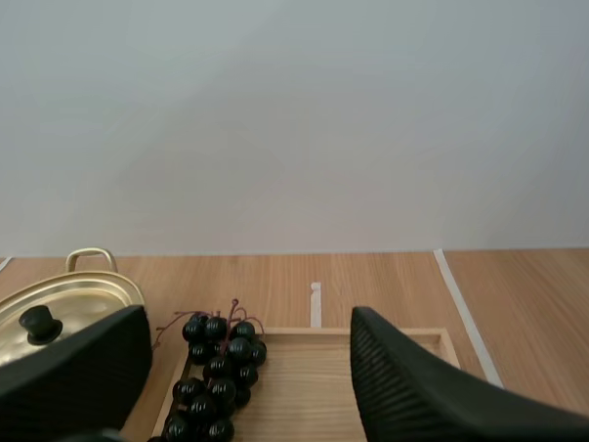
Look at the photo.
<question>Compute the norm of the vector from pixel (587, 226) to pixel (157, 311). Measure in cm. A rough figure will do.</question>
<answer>I'd say 54 cm.</answer>
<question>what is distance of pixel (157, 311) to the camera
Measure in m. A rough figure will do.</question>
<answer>Approximately 0.44 m.</answer>
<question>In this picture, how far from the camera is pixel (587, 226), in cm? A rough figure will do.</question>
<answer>Close to 47 cm.</answer>
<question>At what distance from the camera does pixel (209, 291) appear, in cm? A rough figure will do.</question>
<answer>Estimated at 47 cm.</answer>
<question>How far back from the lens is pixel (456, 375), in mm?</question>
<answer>73 mm.</answer>
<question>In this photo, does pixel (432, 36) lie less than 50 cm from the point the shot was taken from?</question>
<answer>Yes</answer>
